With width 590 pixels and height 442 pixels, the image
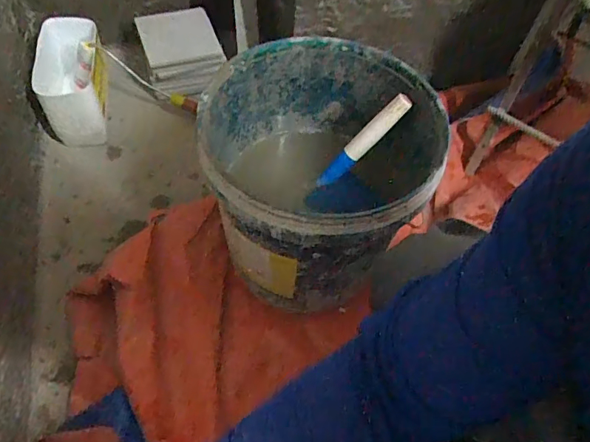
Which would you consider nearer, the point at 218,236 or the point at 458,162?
the point at 218,236

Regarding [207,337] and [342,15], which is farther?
[342,15]

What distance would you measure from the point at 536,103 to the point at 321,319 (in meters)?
0.687

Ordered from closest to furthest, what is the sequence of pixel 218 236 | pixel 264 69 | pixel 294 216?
1. pixel 294 216
2. pixel 264 69
3. pixel 218 236

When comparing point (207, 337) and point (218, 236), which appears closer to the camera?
point (207, 337)

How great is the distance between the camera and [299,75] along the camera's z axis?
0.699 m

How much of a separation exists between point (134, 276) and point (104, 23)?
0.766 m

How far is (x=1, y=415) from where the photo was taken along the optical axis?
55.8 centimetres

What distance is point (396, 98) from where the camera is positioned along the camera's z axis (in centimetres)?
63.3

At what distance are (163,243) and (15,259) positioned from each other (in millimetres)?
215

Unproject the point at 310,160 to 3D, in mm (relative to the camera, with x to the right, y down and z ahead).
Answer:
(29, -111, 840)

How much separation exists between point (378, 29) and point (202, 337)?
628mm

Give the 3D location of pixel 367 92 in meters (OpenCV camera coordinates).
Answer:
(0.111, -0.199, 0.713)

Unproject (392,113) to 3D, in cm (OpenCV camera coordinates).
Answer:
(13.8, -15.1, 64.8)

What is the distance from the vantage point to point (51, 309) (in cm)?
74.0

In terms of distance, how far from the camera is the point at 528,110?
101.3cm

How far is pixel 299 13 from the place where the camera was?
0.801m

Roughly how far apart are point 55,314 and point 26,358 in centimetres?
10.4

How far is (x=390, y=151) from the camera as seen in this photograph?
0.680 metres

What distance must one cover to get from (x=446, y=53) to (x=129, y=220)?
73.5 centimetres

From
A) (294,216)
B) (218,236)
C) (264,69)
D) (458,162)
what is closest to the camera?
(294,216)

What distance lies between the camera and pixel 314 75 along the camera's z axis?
2.300ft

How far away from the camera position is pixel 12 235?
695mm
